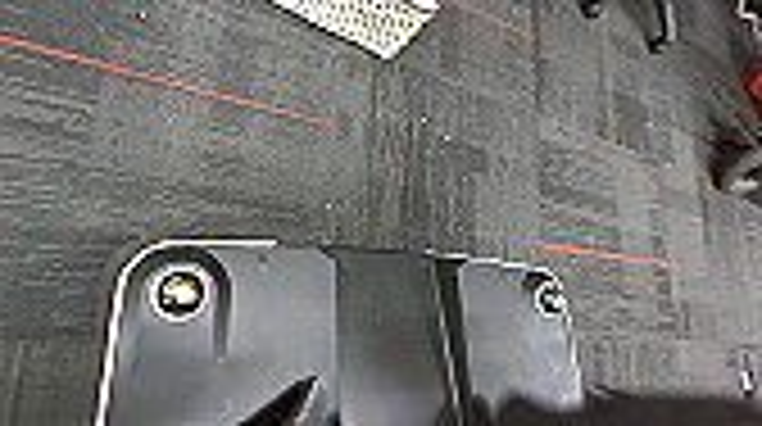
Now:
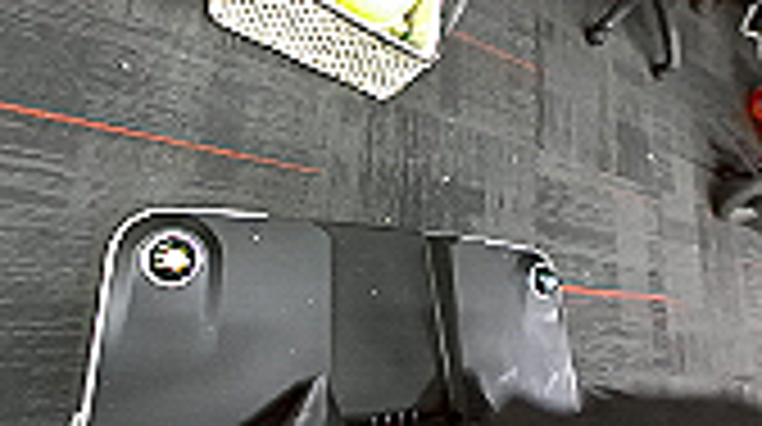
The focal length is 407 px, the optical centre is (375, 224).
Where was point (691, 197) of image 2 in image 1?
[691, 169]
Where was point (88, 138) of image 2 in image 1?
[110, 80]
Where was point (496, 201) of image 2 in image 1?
[499, 161]
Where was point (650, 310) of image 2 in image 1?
[654, 276]
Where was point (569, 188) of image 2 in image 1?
[569, 152]
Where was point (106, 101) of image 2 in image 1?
[127, 48]
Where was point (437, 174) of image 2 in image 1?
[441, 132]
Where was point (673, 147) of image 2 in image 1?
[672, 119]
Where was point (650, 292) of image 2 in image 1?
[654, 258]
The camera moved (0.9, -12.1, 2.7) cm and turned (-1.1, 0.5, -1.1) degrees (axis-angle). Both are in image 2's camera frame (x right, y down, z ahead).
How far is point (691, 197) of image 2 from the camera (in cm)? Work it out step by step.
In image 1: (691, 169)
Lens distortion: small
With the camera's turn undone = (691, 169) rotated by (1.1, -0.5, 1.1) degrees = (687, 167)
Disparity in y = 167 - 197 = -30 px
Pixels from centre = 167 - 224 = -57 px
Depth = (focal length · move down - pixels from centre · move ahead) / disparity = (407 · (-12.1) - (-57) · 2.7) / (-30) = (-4924.7 - (-153.9)) / (-30) = -4770.8 / (-30) = 159.0 cm
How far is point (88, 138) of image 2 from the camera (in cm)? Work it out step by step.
In image 1: (110, 80)
Lens distortion: small
With the camera's turn undone = (110, 80) rotated by (1.1, -0.5, 1.1) degrees = (106, 65)
Disparity in y = 65 - 138 = -73 px
Pixels from centre = 65 - 224 = -159 px
Depth = (focal length · move down - pixels from centre · move ahead) / disparity = (407 · (-12.1) - (-159) · 2.7) / (-73) = (-4924.7 - (-429.3)) / (-73) = -4495.4 / (-73) = 61.6 cm
